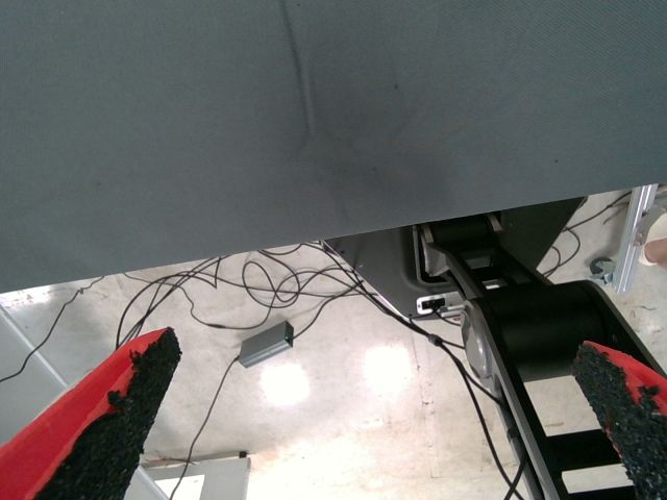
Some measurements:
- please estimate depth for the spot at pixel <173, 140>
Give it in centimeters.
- It's roughly 21.7cm from the lens.
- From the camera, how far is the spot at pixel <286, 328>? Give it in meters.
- 1.535m from the camera.
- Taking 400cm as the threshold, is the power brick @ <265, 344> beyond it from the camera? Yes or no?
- No.
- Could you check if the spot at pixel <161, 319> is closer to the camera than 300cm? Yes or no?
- Yes.
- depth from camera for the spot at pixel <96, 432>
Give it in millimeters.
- I'd say 64mm.
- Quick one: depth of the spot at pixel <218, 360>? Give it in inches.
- Around 66.1in.
